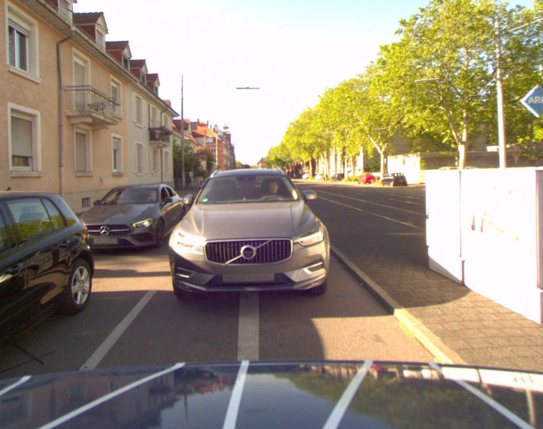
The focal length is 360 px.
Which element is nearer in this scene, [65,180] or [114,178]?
[65,180]

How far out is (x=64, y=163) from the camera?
13710 mm

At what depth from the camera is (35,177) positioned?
11.6m

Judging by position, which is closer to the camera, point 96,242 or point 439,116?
point 96,242

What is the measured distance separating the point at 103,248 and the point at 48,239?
3.30 metres

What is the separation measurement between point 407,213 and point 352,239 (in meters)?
5.61

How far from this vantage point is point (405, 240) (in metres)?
8.50

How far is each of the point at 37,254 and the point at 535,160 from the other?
54.1 meters

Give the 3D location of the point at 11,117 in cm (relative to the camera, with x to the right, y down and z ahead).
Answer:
(-821, -303, 1066)

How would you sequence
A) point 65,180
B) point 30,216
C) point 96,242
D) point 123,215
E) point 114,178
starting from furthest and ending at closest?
point 114,178 → point 65,180 → point 123,215 → point 96,242 → point 30,216

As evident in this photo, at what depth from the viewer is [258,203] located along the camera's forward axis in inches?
249

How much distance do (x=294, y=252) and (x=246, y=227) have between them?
0.78 metres

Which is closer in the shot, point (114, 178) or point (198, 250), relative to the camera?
point (198, 250)

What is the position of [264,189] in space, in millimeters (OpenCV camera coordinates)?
(-158, -441, 6321)

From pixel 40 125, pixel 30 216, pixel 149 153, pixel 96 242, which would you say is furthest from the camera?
pixel 149 153

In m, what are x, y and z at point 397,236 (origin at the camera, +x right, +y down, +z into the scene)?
(2.93, 0.48, 8.92)

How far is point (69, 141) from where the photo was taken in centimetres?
1403

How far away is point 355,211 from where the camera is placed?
14.4m

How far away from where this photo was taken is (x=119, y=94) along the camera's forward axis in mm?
19658

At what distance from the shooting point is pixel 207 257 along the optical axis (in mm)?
3817

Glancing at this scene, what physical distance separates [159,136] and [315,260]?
89.0ft

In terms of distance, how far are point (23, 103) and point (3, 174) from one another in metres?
2.53

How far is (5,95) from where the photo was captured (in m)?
10.1
